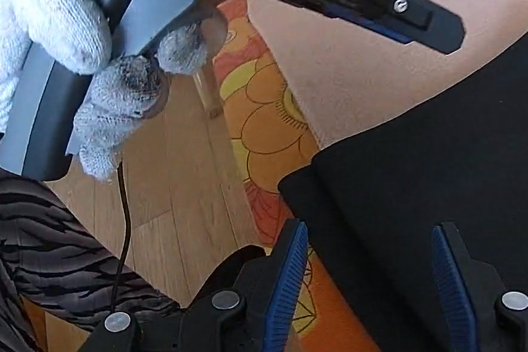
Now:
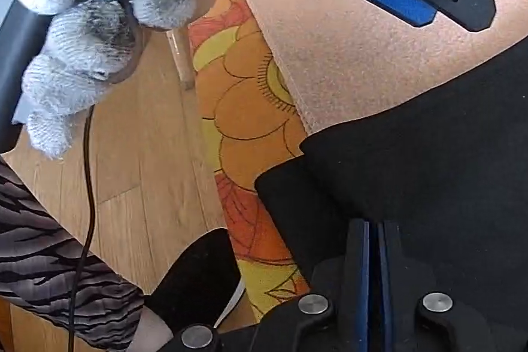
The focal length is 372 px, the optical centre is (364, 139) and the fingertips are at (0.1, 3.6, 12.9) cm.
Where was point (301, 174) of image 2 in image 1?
[315, 180]
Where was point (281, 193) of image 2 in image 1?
[299, 193]
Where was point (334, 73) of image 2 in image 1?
[339, 95]
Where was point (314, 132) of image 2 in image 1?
[325, 147]
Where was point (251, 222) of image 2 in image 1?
[274, 217]
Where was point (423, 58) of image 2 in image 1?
[414, 77]
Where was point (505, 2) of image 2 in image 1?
[485, 19]
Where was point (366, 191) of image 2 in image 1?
[370, 192]
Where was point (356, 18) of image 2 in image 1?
[355, 46]
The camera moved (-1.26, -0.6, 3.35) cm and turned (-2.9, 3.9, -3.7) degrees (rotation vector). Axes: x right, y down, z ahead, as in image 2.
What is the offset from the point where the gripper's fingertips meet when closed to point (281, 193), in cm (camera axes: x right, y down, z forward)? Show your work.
Same point in image 1: (299, 193)
Lens distortion: small
Without the rotation = (299, 193) rotated by (2.9, -3.9, 3.7) degrees = (270, 169)
Shift in y = 169 - 193 = -24 px
Pixels from centre = 169 - 139 = 30 px
Depth = (focal length * move down - pixels from centre * move ahead) / shift = (372 * (-0.6) - 30 * 3.35) / (-24) = (-223.2 - 100.5) / (-24) = -323.7 / (-24) = 13.5 cm
Right of the camera = (x - centre x) * depth / focal length = (281 - 364) * 13.5 / 372 = -3.0 cm
Down from the camera = (y - centre y) * depth / focal length = (193 - 139) * 13.5 / 372 = 2.0 cm
Offset = (right, down, depth) - fingertips = (-3.0, 2.0, 13.5) - (0.1, 3.6, 12.9) = (-3.1, -1.6, 0.6) cm
Is that point where the fingertips would close? maybe
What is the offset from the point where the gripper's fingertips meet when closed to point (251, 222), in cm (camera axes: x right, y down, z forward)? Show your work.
Same point in image 1: (274, 217)
Lens distortion: small
Without the rotation = (274, 217) rotated by (2.9, -3.9, 3.7) degrees = (243, 192)
Shift in y = 192 - 222 = -30 px
Pixels from centre = 192 - 139 = 53 px
Depth = (focal length * move down - pixels from centre * move ahead) / shift = (372 * (-0.6) - 53 * 3.35) / (-30) = (-223.2 - 177.55) / (-30) = -400.75 / (-30) = 13.4 cm
Right of the camera ~ -4.3 cm
Down from the camera ~ 3.2 cm
Offset = (right, down, depth) - fingertips = (-4.3, 3.2, 13.4) - (0.1, 3.6, 12.9) = (-4.4, -0.4, 0.5) cm
Is that point where the fingertips would close? maybe
